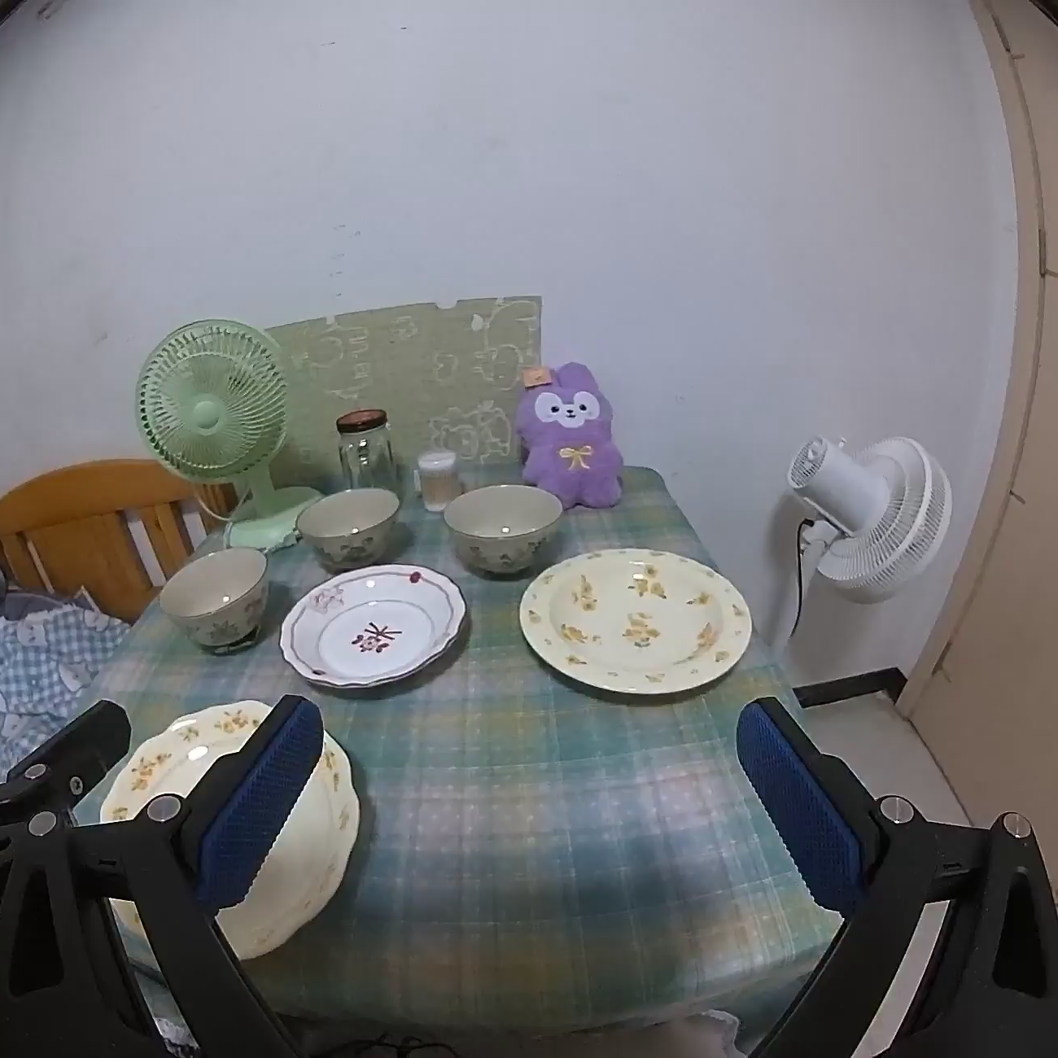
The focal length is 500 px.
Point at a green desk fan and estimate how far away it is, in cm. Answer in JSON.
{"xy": [212, 391], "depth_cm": 47.0}
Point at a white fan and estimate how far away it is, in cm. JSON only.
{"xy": [881, 501], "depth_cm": 62.5}
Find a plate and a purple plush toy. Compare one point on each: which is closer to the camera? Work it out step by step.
Plate: at (628, 618), depth ≈ 46.2 cm
Purple plush toy: at (565, 420), depth ≈ 65.4 cm
Compare the depths: 46.2 < 65.4
Closer: plate
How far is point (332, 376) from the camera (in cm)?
70.1
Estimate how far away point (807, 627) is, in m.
1.043
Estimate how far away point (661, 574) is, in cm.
49.0
